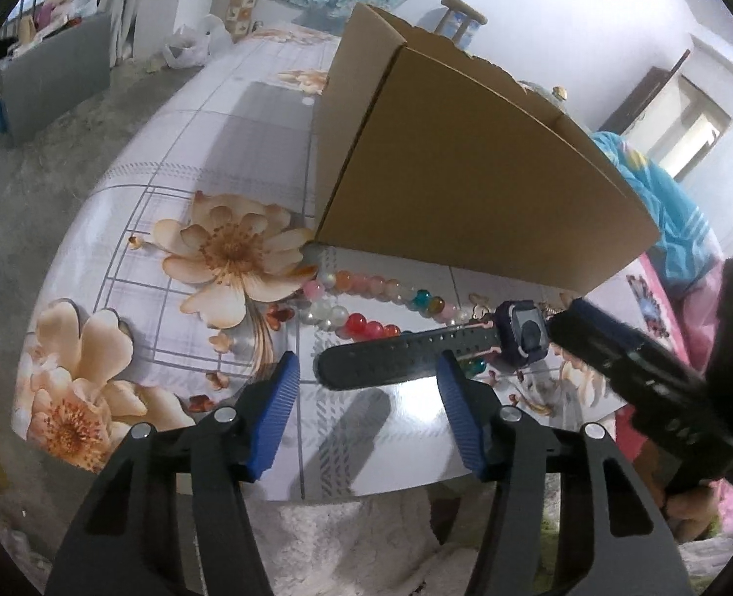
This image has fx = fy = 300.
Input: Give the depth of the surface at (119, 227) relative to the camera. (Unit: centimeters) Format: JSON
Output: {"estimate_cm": 11.7}
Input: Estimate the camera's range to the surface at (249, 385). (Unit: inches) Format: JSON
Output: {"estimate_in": 3.7}
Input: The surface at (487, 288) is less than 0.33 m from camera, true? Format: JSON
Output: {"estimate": true}
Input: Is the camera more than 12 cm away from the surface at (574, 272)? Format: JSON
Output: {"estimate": true}
